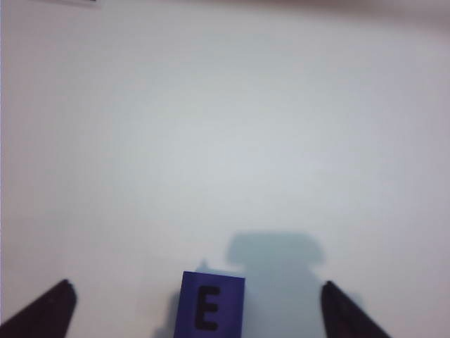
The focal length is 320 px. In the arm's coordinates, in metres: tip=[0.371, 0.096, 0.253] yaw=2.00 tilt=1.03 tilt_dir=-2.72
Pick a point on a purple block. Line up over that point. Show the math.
Purple block: at (210, 307)
Spot straight below the gripper: (217, 318)
Offset right in the picture ≈ -0.005 m
Offset up in the picture ≈ 0.008 m
Picture right, in the arm's axes = (cos(yaw), sin(yaw)) = (cos(2.00), sin(2.00)) = (-0.416, 0.909)
Picture up, in the arm's axes = (-sin(yaw), cos(yaw)) = (-0.909, -0.416)
Move = offset right × picture right + offset up × picture up = -0.005 × (-0.416, 0.909) + 0.008 × (-0.909, -0.416) = (-0.005, -0.008) m
Target = tip + move = (0.371, 0.096) + (-0.005, -0.008) = (0.366, 0.088) m
Distance to move = √((-0.005)² + (-0.008)²) = 0.009 m
Lined up before the move (within 0.02 m)? 0.009 < 0.02, so yes
